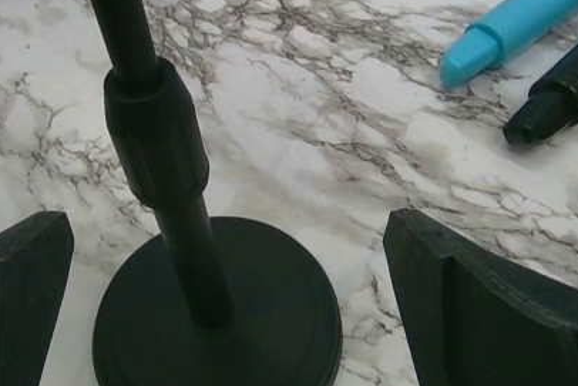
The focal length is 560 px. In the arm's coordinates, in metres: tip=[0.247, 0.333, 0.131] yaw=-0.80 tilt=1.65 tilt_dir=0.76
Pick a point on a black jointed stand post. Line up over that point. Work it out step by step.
Black jointed stand post: at (215, 349)
Where the gripper would land: (259, 383)
Error right in the picture ≈ -0.018 m
Error up in the picture ≈ 0.015 m
Picture right, in the arm's axes = (cos(yaw), sin(yaw)) = (cos(-0.80), sin(-0.80)) = (0.697, -0.717)
Picture up, in the arm's axes = (-sin(yaw), cos(yaw)) = (0.717, 0.697)
Move = error right * picture right + error up * picture up = -0.018 * (0.697, -0.717) + 0.015 * (0.717, 0.697) = (-0.002, 0.023) m
Goal = tip + move = (0.247, 0.333) + (-0.002, 0.023) = (0.245, 0.356) m
Distance to move = sqrt((-0.002)^2 + 0.023^2) = 0.023 m
Lined up before moving (within 0.02 m)? 0.023 >= 0.02, so no
